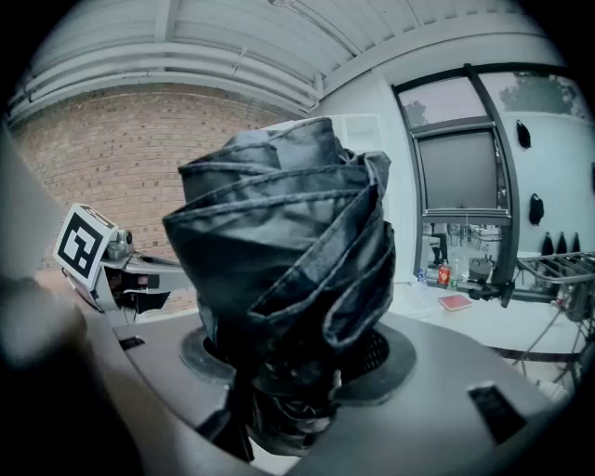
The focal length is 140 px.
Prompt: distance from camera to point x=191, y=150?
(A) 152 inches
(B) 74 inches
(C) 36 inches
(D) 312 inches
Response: (C)

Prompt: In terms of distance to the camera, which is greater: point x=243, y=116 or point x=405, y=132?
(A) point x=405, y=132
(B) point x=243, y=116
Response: (B)

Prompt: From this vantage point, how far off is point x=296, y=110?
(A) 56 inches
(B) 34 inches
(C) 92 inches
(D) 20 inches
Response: (A)

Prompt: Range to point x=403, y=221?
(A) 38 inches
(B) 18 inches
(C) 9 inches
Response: (A)

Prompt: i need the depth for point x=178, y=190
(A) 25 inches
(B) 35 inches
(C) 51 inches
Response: (B)

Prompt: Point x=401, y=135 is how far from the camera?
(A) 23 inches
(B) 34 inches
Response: (B)

